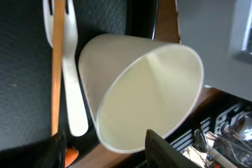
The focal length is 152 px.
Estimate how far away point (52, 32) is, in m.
0.123
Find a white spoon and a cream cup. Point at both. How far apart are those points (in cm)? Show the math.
White spoon: at (71, 70), depth ≈ 14.4 cm
Cream cup: at (144, 93), depth ≈ 13.3 cm
Gap in the image plane ≈ 7.0 cm
Depth gap = 14.4 - 13.3 = 1.1 cm
Distance = sqrt(gap in the image plane^2 + depth gap^2) = sqrt(7.0^2 + 1.1^2) = 7.1 cm
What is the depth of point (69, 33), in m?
0.130
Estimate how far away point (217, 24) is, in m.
0.138
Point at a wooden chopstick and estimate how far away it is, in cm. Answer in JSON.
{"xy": [56, 70], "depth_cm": 13.4}
